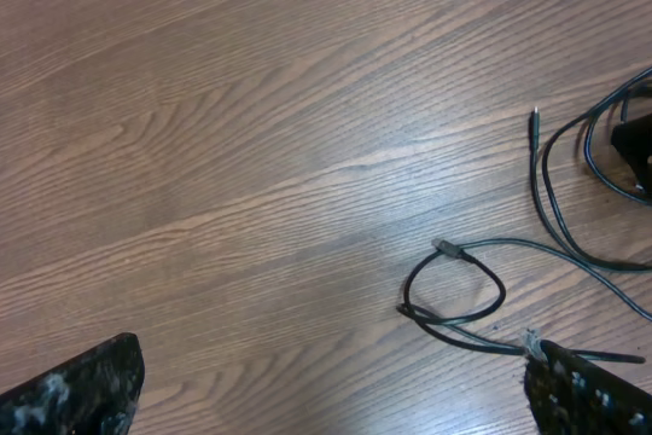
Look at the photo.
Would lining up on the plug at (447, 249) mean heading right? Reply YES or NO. YES
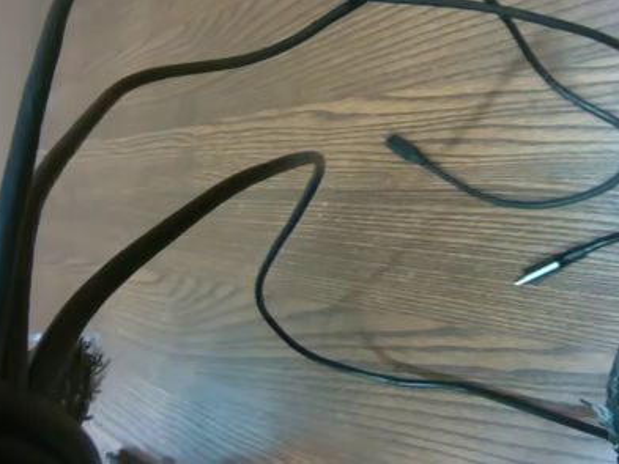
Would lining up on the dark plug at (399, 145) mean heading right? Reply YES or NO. YES
